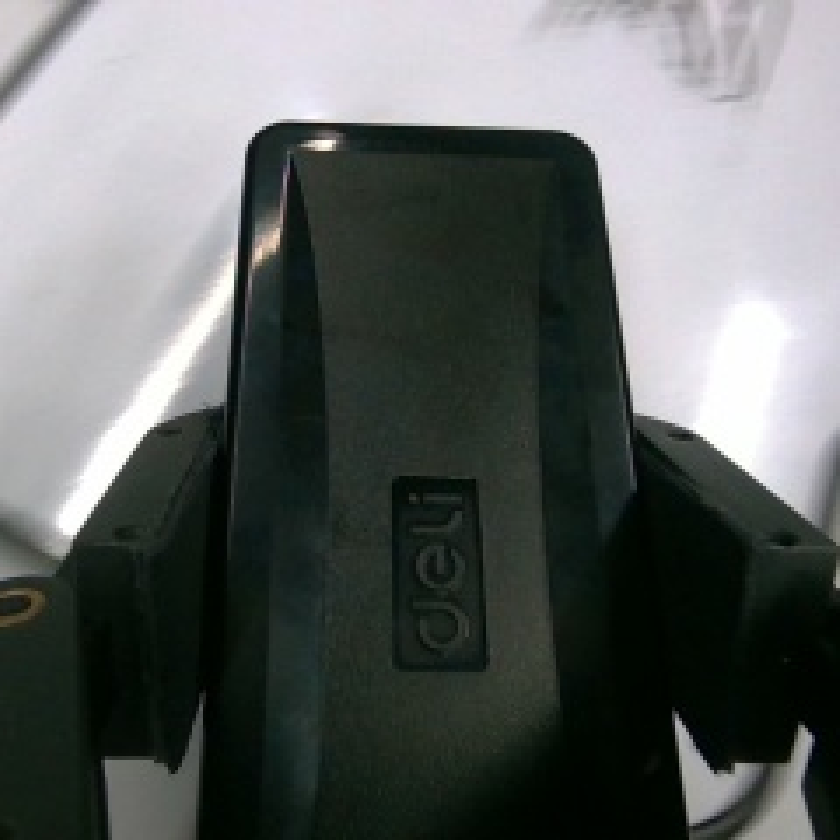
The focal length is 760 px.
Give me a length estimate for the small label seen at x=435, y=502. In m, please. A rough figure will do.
0.02 metres

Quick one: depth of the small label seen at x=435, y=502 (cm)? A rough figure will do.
8 centimetres

